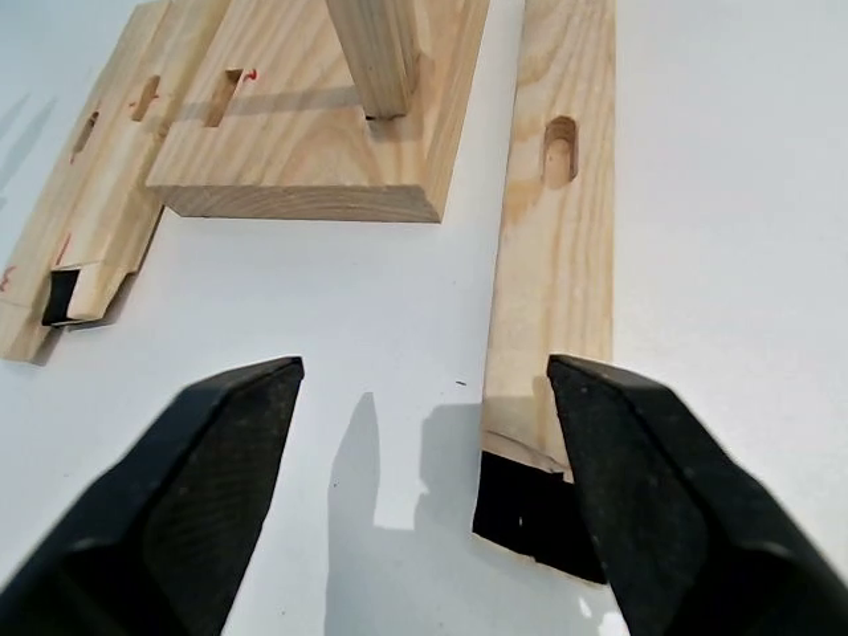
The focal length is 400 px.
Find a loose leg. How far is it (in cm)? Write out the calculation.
Pixel: (550, 253)
Opposite edges: (496, 275), (611, 286)
Size in pixels = √((611 − 496)² + (286 − 275)²) = 116 px
True size ≈ 3.5 cm
Distance = focal length × true size ÷ size in pixels = 400 × 3.5 ÷ 116 = 12.1 cm
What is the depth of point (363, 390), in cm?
15.3
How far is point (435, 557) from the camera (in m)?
0.13
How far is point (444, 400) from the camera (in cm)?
14.4
